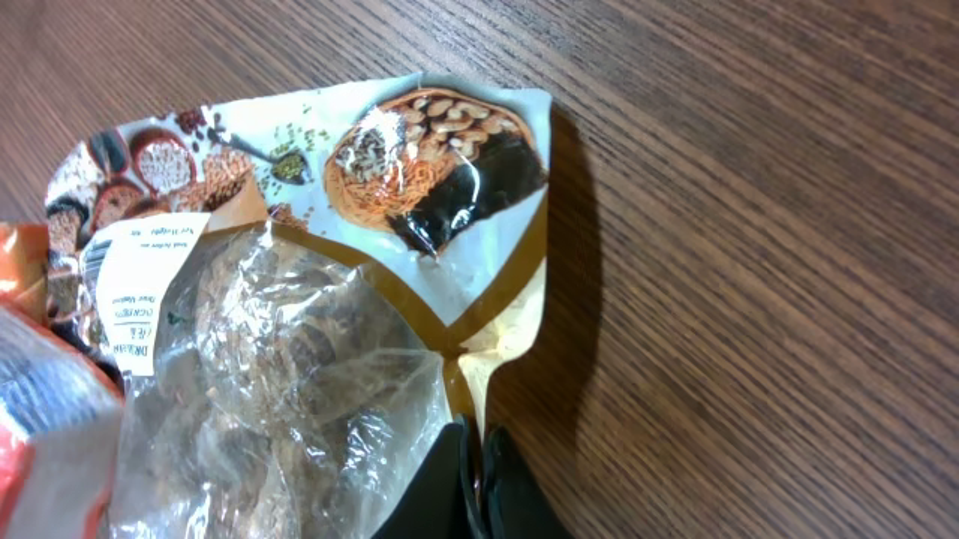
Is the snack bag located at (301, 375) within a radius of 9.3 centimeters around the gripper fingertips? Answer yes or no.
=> Yes
